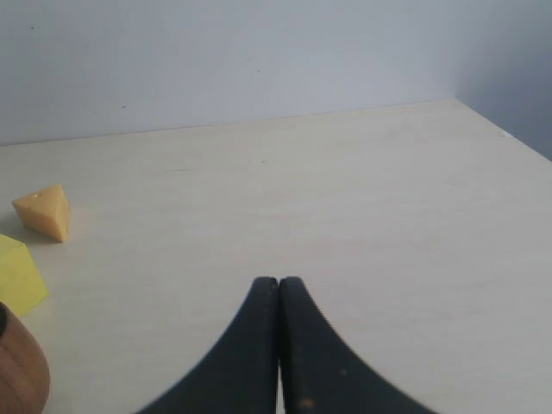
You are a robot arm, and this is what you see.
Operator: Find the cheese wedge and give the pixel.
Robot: (x=43, y=211)
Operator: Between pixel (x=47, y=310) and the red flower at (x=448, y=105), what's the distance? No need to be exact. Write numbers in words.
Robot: No red flower visible
